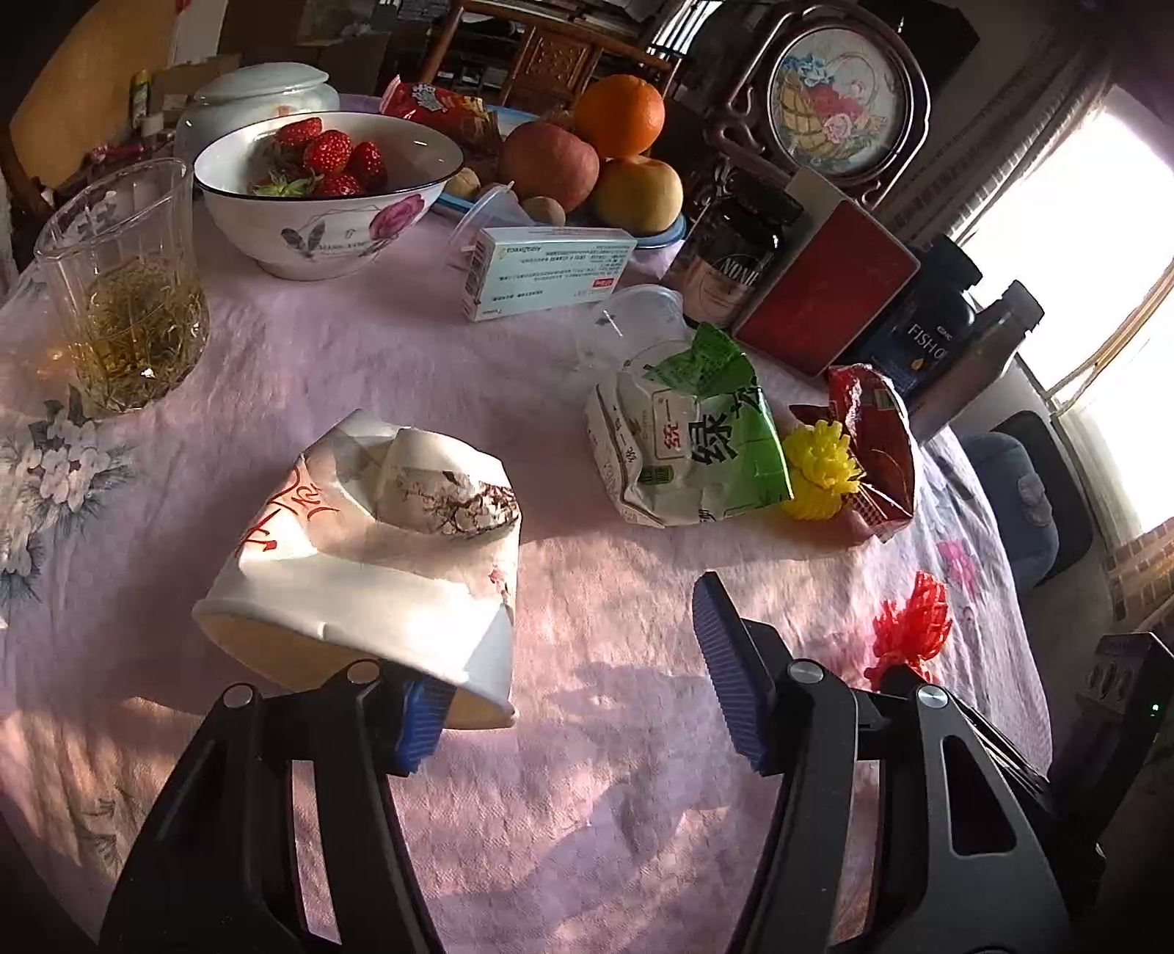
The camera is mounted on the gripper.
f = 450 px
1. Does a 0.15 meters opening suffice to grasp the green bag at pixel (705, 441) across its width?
Yes
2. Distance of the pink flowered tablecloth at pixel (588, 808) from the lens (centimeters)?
11.6 centimeters
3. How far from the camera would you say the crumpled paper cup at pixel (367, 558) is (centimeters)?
9.1 centimeters
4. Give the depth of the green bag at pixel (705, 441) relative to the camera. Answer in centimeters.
16.5 centimeters
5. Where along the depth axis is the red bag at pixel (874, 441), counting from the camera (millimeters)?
237 millimeters
